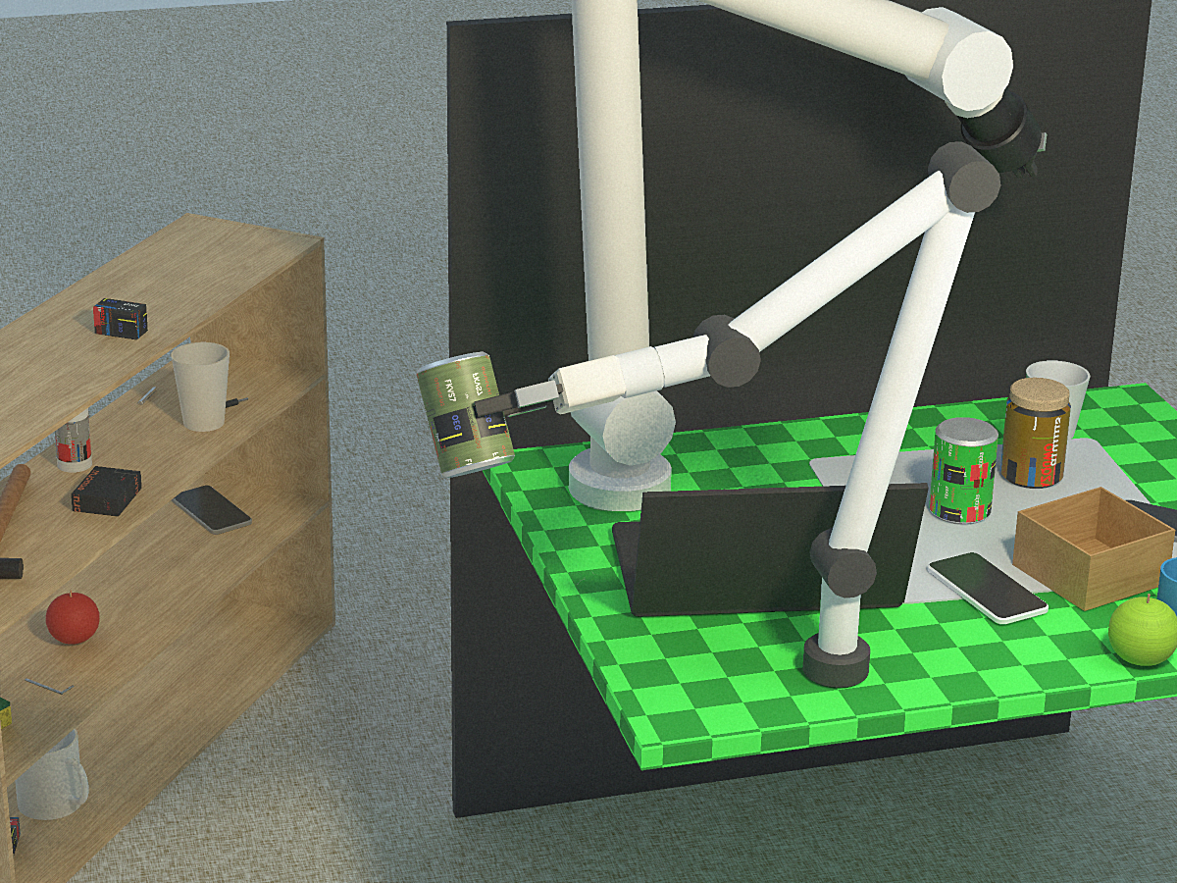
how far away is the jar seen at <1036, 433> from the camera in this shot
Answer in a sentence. The jar seen at <1036, 433> sits about 3.2 meters away.
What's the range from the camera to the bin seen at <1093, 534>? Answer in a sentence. The bin seen at <1093, 534> sits about 3.1 meters away.
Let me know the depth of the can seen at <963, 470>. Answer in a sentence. The can seen at <963, 470> sits about 3.1 meters away.
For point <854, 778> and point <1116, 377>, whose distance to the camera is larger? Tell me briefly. point <1116, 377>
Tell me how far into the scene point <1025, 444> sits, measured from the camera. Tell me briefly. 3.2 meters from the camera.
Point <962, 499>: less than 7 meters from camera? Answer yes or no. Yes
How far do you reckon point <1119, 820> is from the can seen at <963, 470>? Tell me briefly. About 0.8 meters.
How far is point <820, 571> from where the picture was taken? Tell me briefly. Maybe 2.7 meters.
